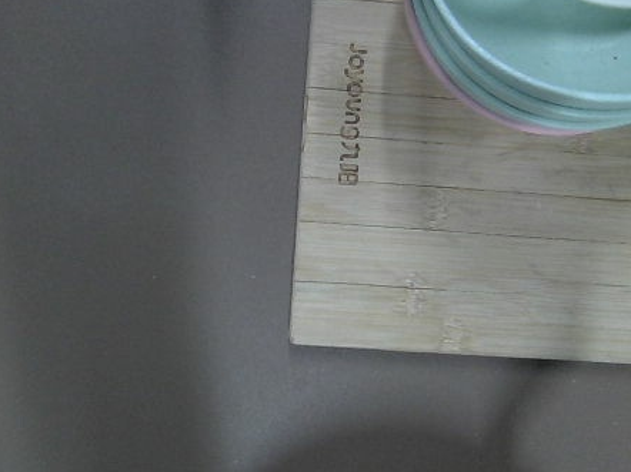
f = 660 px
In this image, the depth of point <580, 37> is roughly 27 cm.
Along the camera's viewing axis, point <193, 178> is 35 cm out.
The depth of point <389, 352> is 36 cm.
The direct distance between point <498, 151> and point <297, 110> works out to 11 cm.
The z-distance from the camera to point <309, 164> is 33 cm.
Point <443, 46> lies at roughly 25 cm from the camera.
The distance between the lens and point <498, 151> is 34 cm.
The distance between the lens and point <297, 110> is 35 cm.
